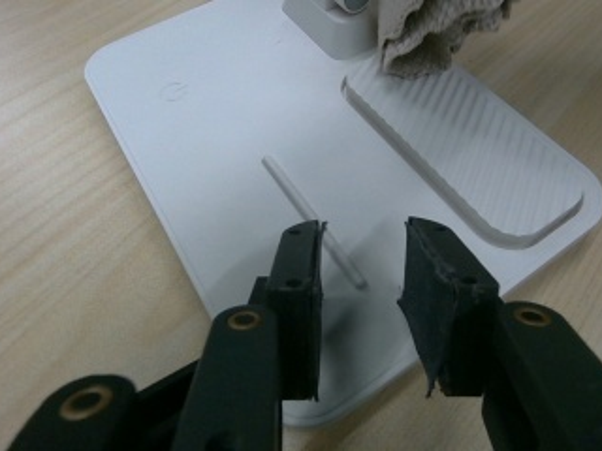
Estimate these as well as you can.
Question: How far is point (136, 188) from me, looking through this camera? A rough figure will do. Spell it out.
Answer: Fifteen centimetres

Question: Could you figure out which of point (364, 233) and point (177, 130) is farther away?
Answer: Point (177, 130)

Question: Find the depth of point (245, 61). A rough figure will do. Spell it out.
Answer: Sixteen centimetres

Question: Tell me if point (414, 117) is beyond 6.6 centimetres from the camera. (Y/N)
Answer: Y

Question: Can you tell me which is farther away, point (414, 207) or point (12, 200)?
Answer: Point (12, 200)

